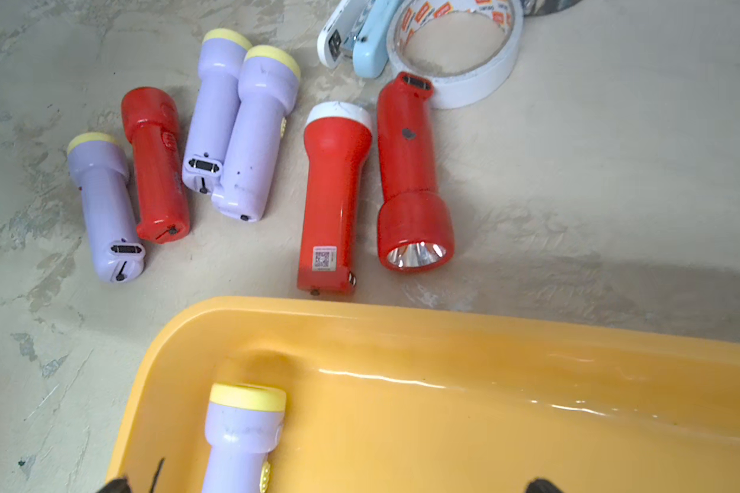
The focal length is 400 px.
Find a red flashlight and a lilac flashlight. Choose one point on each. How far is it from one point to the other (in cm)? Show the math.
Red flashlight: at (148, 106), depth ≈ 33.4 cm
Lilac flashlight: at (247, 409), depth ≈ 22.6 cm
Difference in the image plane ≈ 23.0 cm
Depth difference = 33.4 − 22.6 = 10.8 cm
Total distance = √(difference in the image plane² + depth difference²) = √(23.0² + 10.8²) = 25.4 cm
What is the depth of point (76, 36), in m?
0.47
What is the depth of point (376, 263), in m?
0.27
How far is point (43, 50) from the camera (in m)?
0.48
